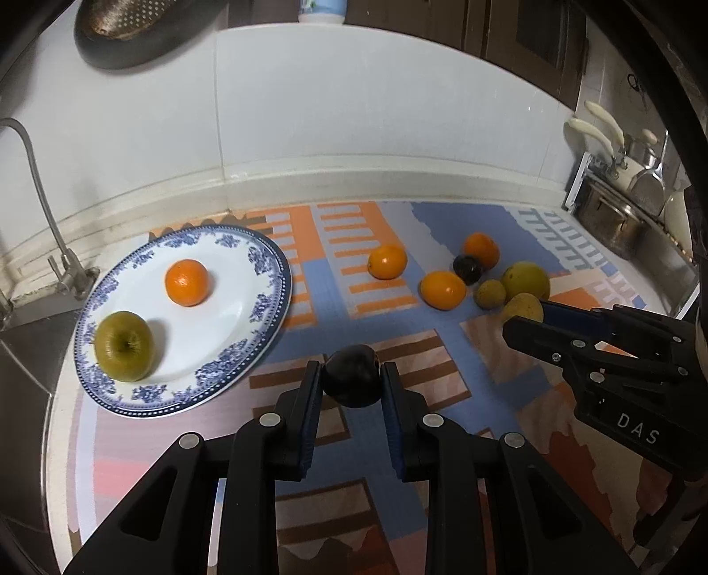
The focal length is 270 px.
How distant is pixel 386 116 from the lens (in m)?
0.298

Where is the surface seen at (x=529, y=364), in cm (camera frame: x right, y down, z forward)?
(14.6, 5.2, 18.3)

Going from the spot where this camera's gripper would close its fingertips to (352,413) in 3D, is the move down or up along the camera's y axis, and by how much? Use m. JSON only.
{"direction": "down", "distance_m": 0.034}

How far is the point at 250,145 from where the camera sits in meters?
0.280

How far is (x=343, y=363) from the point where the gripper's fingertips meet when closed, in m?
0.023

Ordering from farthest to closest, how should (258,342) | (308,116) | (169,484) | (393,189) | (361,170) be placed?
(393,189) → (361,170) → (308,116) → (258,342) → (169,484)

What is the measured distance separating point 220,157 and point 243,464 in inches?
13.36

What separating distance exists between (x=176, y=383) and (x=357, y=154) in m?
0.336

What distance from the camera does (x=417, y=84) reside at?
10.60 inches

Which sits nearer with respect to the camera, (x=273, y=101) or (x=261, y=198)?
(x=273, y=101)

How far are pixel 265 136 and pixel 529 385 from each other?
0.376 meters

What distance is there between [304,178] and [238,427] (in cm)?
29.4

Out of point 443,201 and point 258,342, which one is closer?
point 258,342

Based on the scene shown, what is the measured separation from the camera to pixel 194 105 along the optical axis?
0.709 feet

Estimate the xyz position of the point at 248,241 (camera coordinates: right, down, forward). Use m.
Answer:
(-0.101, -0.058, 0.252)

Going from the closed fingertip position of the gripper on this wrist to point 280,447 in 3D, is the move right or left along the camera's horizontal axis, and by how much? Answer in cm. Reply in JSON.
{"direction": "left", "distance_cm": 2.0}

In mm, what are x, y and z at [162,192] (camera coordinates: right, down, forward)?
(-245, -141, 272)

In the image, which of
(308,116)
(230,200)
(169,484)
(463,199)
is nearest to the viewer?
(169,484)

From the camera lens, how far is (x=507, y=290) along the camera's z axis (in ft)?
0.700

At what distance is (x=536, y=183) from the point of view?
1.423ft

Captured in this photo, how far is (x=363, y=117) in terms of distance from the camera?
11.55 inches

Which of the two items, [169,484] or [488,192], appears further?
[488,192]

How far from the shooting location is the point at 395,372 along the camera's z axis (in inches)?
4.20

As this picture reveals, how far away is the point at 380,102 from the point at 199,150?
23.5cm

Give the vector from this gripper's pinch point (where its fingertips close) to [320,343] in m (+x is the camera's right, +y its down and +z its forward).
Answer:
(-0.021, -0.005, 0.059)

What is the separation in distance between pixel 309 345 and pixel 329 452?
0.251ft

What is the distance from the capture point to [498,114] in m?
0.318
